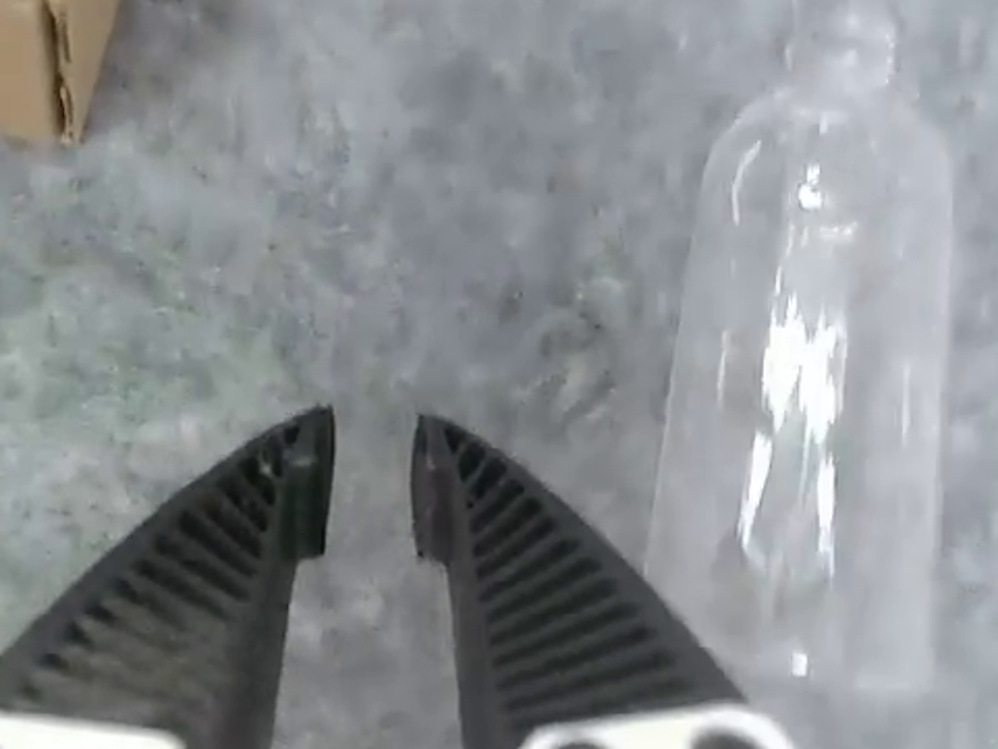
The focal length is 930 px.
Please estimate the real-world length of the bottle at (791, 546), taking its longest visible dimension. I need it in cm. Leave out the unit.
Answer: 13
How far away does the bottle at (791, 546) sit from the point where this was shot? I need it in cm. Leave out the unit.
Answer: 17
